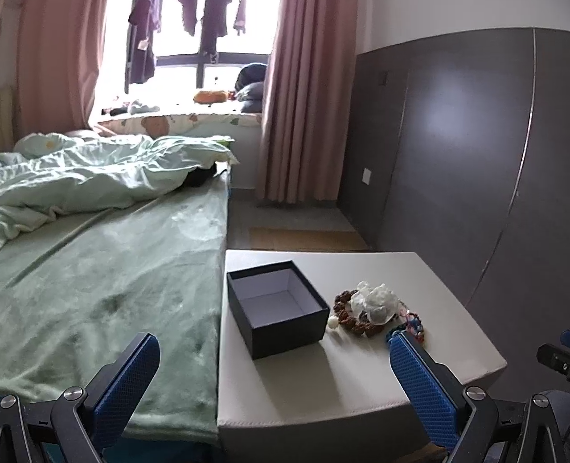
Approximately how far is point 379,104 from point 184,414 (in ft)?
5.374

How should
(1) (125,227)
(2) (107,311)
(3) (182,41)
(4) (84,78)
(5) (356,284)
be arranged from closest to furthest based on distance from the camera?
(2) (107,311) < (5) (356,284) < (1) (125,227) < (4) (84,78) < (3) (182,41)

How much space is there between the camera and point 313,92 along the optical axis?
62.87 inches

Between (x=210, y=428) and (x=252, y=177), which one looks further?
(x=252, y=177)

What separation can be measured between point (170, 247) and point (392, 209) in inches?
43.99

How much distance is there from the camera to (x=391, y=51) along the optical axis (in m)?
1.194

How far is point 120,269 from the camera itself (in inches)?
17.13

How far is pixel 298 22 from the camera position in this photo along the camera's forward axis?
1.369 metres

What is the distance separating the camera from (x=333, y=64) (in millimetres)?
1553

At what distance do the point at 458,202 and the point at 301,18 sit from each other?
4.724ft

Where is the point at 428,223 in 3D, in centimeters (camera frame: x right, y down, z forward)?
(59.4, -4.4, 103.0)

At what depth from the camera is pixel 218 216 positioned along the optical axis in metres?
0.714

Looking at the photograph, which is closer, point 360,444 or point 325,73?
point 360,444

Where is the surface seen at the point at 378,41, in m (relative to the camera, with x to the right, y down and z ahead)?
(0.603, -1.227, 1.381)

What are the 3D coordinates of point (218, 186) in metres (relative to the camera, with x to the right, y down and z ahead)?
(-0.229, -0.160, 0.930)

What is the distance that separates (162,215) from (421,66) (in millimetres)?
1223

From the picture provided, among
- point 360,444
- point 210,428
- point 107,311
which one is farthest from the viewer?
point 107,311

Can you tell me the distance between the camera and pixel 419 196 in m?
1.093

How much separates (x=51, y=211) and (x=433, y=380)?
0.907m

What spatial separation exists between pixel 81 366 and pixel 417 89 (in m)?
1.440

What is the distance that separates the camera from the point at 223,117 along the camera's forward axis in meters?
1.727

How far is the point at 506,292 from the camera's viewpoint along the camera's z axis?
60.7 centimetres

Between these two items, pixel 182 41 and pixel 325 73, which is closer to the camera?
pixel 325 73
